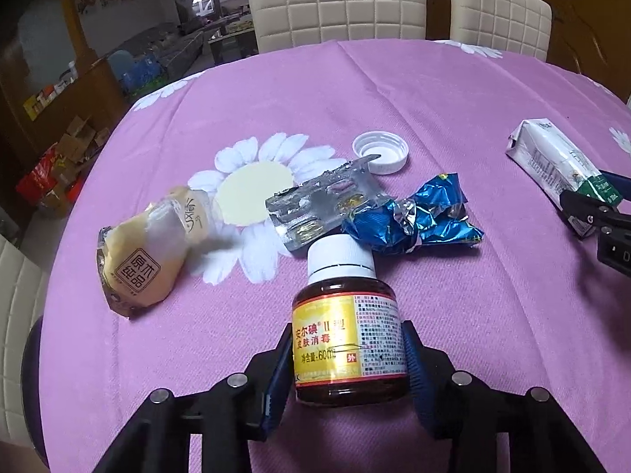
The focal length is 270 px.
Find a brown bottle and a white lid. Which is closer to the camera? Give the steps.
Brown bottle: at (348, 342), depth ≈ 8.9 cm
White lid: at (389, 145), depth ≈ 18.8 cm
Compare the depths: 8.9 < 18.8
Closer: brown bottle
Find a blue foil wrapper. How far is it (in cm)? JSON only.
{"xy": [434, 215], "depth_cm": 13.3}
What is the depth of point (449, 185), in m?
0.133
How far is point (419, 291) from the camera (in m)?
0.139
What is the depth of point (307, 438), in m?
0.103
